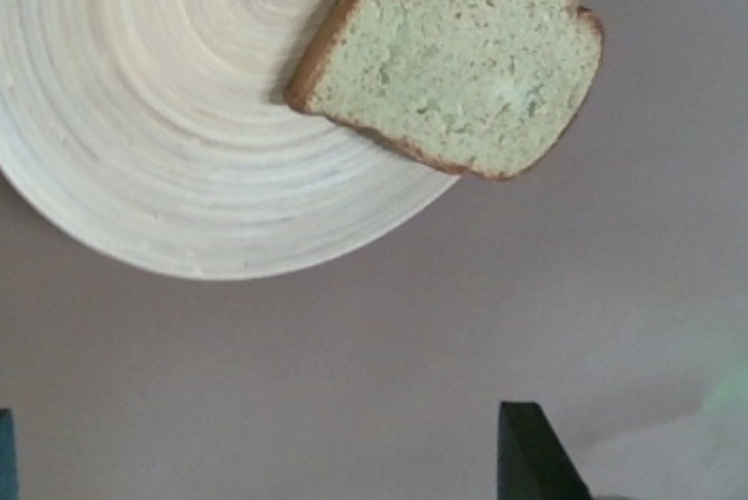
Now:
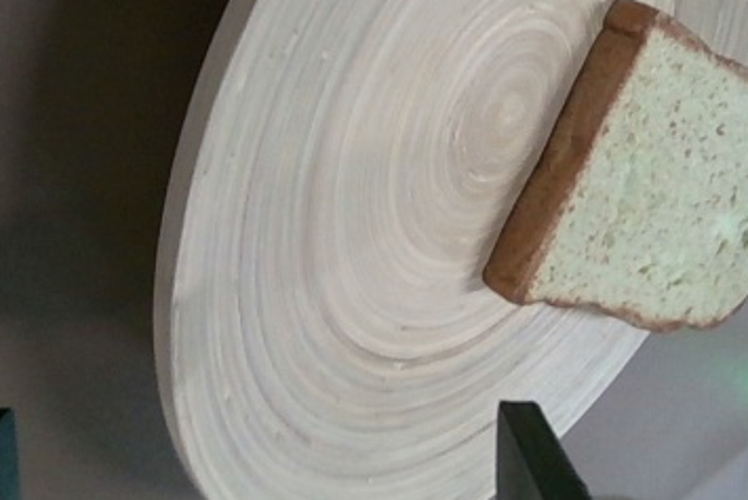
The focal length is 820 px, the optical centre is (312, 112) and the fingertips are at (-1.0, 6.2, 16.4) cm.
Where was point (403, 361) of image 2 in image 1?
[200, 139]
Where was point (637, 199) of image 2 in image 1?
[409, 46]
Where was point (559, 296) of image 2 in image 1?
[338, 114]
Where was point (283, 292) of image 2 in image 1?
[70, 35]
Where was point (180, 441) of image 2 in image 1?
out of view
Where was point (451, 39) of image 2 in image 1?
out of view
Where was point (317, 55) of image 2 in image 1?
out of view
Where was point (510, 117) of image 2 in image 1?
out of view
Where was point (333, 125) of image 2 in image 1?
out of view
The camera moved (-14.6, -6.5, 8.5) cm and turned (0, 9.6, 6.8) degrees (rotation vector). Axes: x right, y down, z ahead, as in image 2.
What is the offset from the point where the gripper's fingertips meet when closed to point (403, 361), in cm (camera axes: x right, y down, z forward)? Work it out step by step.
Same point in image 1: (200, 139)
Lens distortion: small
With the camera's turn undone = (200, 139) rotated by (0, -9.6, -6.8) degrees = (60, 162)
Disparity in x = 60 - 403 = -343 px
Pixels from centre = 60 - 312 = -252 px
Depth = (focal length * move right - pixels from centre * move ahead) / disparity = (820 * (-14.6) - (-252) * 8.5) / (-343) = (-11972 - (-2142)) / (-343) = -9830 / (-343) = 28.7 cm
Right of the camera = (x - centre x) * depth / focal length = (403 - 312) * 28.7 / 820 = 3.2 cm
Down from the camera = (y - centre y) * depth / focal length = (361 - 112) * 28.7 / 820 = 8.7 cm
Offset = (right, down, depth) - fingertips = (3.2, 8.7, 28.7) - (-1.0, 6.2, 16.4) = (4.2, 2.5, 12.3) cm
Is that point where the fingertips would close? no
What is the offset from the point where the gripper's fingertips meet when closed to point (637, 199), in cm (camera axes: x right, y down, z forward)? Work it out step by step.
Same point in image 1: (409, 46)
Lens distortion: small
With the camera's turn undone = (409, 46) rotated by (0, -9.6, -6.8) degrees = (263, 43)
Disparity in x = 263 - 637 = -374 px
Pixels from centre = 263 - 312 = -49 px
Depth = (focal length * move right - pixels from centre * move ahead) / disparity = (820 * (-14.6) - (-49) * 8.5) / (-374) = (-11972 - (-416.5)) / (-374) = -11555.5 / (-374) = 30.9 cm
Right of the camera = (x - centre x) * depth / focal length = (637 - 312) * 30.9 / 820 = 12.2 cm
Down from the camera = (y - centre y) * depth / focal length = (199 - 112) * 30.9 / 820 = 3.3 cm
Offset = (right, down, depth) - fingertips = (12.2, 3.3, 30.9) - (-1.0, 6.2, 16.4) = (13.2, -2.9, 14.5) cm
Is that point where the fingertips would close? no
